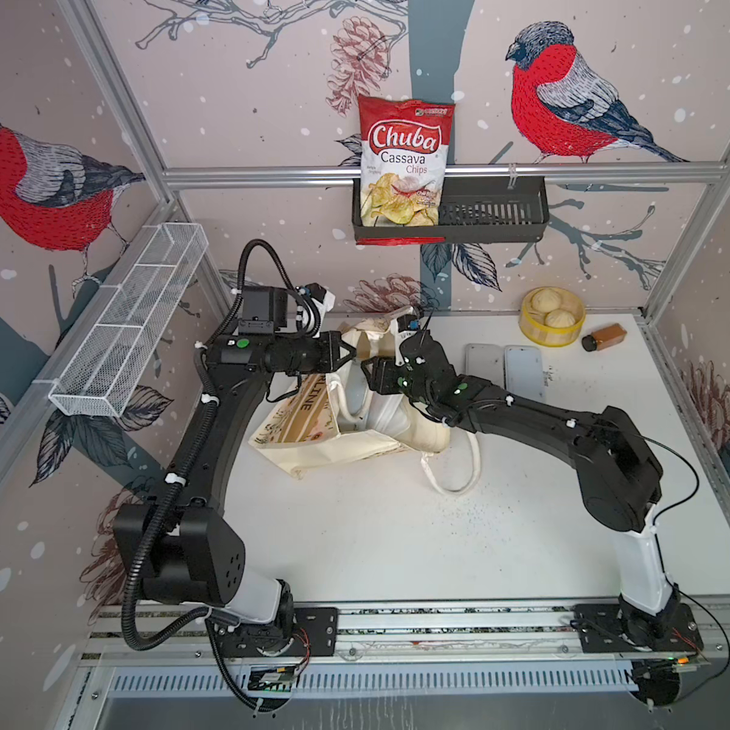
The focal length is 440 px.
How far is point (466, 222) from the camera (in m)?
1.080
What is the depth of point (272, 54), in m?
0.806
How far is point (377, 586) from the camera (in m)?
0.795
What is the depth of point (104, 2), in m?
0.736
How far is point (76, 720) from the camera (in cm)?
68.0
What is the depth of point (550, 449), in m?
0.571
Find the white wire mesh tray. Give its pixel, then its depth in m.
(100, 379), 0.708 m
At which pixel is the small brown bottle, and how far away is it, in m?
(614, 335), 1.147 m
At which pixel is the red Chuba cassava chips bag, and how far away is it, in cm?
(407, 143), 84.5 cm
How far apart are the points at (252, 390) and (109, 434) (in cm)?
46.9
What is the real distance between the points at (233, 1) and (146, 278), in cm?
51.5
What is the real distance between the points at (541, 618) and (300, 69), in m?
1.086
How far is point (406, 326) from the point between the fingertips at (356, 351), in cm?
10.1
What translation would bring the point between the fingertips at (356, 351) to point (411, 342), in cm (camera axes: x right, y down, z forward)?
10.0, -1.4, -7.5
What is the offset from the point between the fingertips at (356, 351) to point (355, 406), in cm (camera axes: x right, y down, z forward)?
-1.4, 11.1, 8.6
